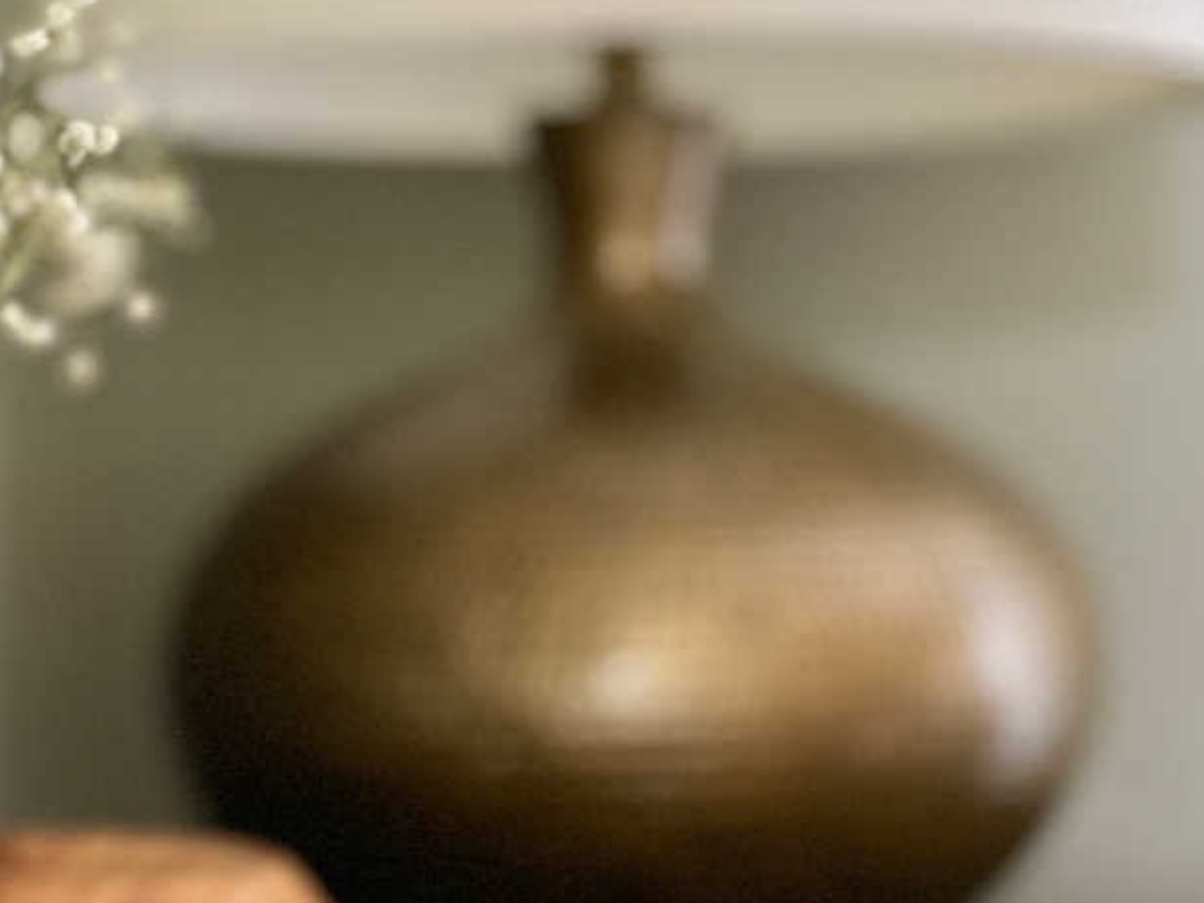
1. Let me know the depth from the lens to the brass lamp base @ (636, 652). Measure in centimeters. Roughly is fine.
141 cm
